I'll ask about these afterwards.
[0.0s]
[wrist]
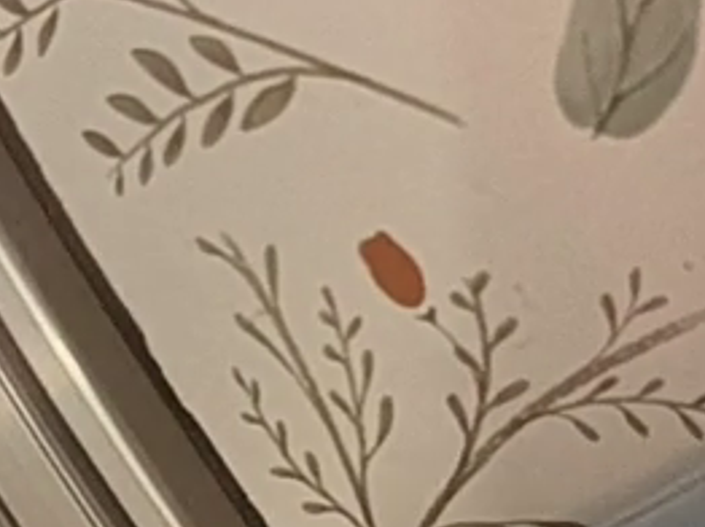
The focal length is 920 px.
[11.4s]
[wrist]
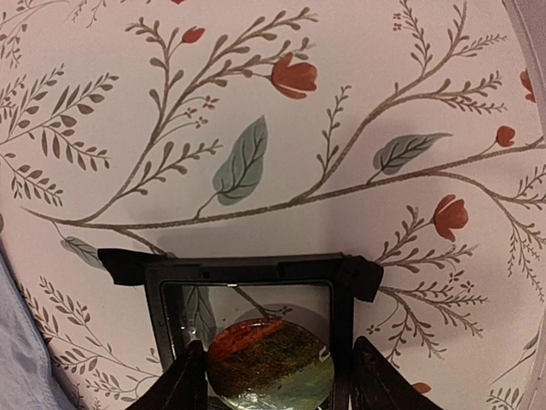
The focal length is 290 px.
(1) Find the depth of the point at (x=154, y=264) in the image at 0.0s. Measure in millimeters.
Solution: 109mm.
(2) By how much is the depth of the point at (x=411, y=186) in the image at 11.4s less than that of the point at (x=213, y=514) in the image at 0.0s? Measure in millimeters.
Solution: 29mm.
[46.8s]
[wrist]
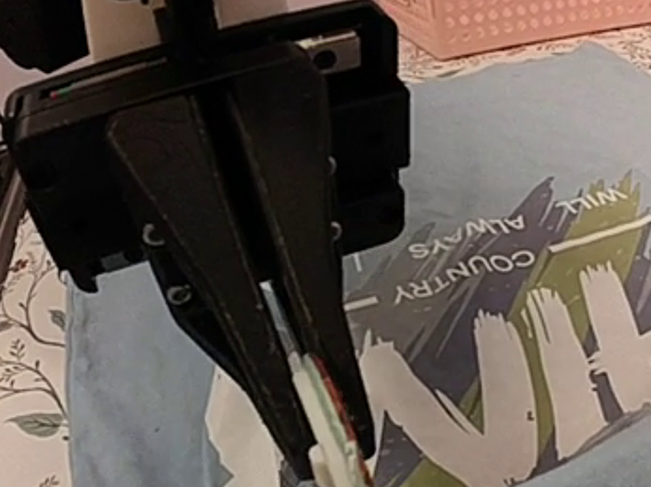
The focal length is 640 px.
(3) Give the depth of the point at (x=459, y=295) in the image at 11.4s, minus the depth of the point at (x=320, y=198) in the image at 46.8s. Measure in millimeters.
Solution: -29mm.
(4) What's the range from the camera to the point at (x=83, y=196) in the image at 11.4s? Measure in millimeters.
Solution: 102mm.
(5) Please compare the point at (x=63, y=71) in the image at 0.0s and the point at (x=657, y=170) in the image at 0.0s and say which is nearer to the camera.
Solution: The point at (x=657, y=170) in the image at 0.0s.
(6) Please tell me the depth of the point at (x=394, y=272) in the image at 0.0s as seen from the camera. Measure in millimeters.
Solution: 93mm.
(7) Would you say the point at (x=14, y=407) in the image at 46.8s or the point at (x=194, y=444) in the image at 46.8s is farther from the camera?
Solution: The point at (x=14, y=407) in the image at 46.8s.
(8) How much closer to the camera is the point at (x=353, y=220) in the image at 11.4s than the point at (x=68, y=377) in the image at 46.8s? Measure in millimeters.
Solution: 197mm.
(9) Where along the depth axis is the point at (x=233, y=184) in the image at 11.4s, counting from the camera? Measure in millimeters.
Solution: 96mm.
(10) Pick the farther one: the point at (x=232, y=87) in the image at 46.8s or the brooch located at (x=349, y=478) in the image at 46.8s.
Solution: The point at (x=232, y=87) in the image at 46.8s.
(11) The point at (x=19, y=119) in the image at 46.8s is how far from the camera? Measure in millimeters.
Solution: 133mm.
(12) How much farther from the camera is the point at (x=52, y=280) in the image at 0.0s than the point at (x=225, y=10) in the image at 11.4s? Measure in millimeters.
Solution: 26mm.
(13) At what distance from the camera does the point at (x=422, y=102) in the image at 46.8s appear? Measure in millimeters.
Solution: 495mm.
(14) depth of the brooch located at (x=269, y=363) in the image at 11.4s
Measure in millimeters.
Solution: 81mm.
